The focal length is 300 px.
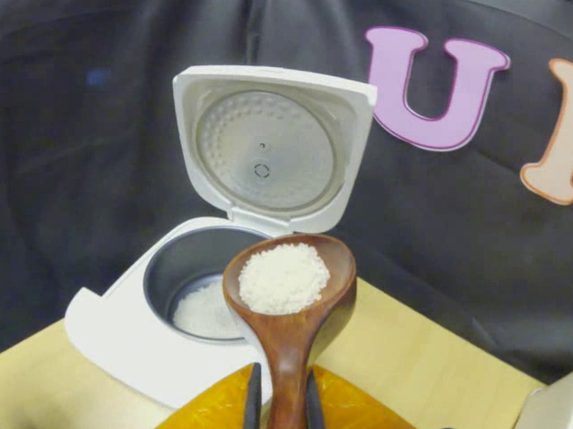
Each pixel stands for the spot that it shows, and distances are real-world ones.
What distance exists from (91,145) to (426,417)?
81.7cm

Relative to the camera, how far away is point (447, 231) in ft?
1.712

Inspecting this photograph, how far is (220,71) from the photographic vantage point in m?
0.251

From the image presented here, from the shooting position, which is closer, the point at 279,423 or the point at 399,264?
the point at 279,423

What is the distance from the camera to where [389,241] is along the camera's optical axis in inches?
25.20

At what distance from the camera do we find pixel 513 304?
430 mm

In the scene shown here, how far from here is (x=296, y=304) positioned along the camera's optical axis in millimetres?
130

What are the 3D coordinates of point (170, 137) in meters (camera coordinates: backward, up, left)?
(-0.611, 0.210, 0.265)

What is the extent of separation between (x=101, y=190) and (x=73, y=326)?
17.29 inches

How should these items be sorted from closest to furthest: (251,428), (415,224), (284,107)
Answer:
1. (251,428)
2. (284,107)
3. (415,224)

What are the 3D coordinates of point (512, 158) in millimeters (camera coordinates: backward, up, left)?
(-369, 124, -381)

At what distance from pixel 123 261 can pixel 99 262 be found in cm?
6.7

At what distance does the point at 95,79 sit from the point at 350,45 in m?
0.527

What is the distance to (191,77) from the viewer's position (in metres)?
0.255

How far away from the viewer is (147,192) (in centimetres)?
63.7

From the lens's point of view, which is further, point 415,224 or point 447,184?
point 415,224

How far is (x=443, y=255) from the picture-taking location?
544 millimetres

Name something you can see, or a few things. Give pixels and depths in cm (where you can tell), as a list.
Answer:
- wooden spoon (283, 423): 7.7 cm
- white toaster (552, 427)
